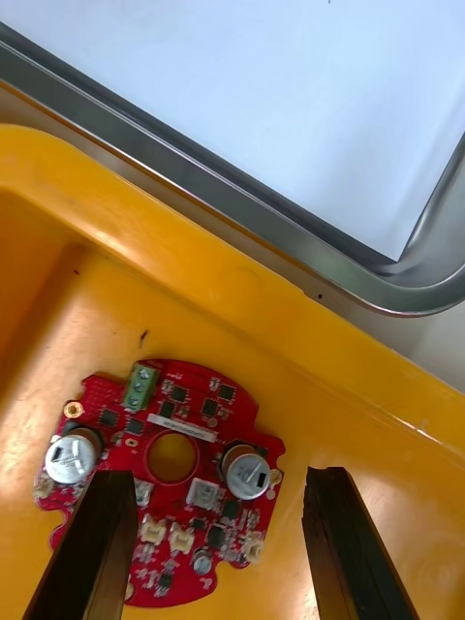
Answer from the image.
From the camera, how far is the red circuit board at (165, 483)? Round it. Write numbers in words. six inches
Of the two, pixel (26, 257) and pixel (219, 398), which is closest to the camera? pixel (26, 257)
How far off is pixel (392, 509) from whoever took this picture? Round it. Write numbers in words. six inches
